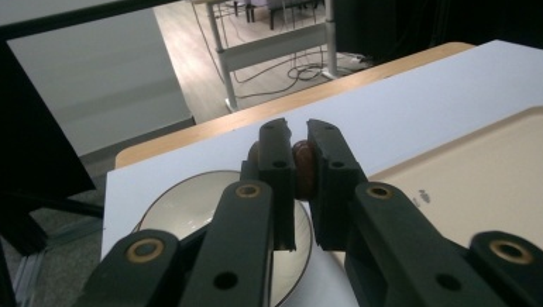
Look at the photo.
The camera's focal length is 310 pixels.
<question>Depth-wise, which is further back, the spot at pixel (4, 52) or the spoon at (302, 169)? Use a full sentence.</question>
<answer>Between the spot at pixel (4, 52) and the spoon at (302, 169), the greater distance from the camera belongs to the spot at pixel (4, 52).</answer>
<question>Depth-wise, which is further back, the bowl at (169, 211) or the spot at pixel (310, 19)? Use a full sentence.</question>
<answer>Between the bowl at (169, 211) and the spot at pixel (310, 19), the greater distance from the camera belongs to the spot at pixel (310, 19).</answer>
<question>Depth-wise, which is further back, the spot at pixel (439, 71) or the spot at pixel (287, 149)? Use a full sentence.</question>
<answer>Between the spot at pixel (439, 71) and the spot at pixel (287, 149), the greater distance from the camera belongs to the spot at pixel (439, 71).</answer>
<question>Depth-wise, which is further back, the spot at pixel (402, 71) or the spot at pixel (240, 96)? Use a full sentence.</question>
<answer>Between the spot at pixel (402, 71) and the spot at pixel (240, 96), the greater distance from the camera belongs to the spot at pixel (240, 96).</answer>
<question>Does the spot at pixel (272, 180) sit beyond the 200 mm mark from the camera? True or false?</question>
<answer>False</answer>
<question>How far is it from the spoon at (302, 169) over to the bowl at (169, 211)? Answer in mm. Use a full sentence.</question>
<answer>The real-world distance between the spoon at (302, 169) and the bowl at (169, 211) is approximately 218 mm.</answer>
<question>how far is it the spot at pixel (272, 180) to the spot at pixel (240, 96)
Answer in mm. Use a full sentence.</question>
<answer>A straight line from the spot at pixel (272, 180) to the spot at pixel (240, 96) would be 2233 mm long.</answer>
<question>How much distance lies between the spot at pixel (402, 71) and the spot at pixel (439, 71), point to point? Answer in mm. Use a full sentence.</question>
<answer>The spot at pixel (402, 71) and the spot at pixel (439, 71) are 88 mm apart.</answer>
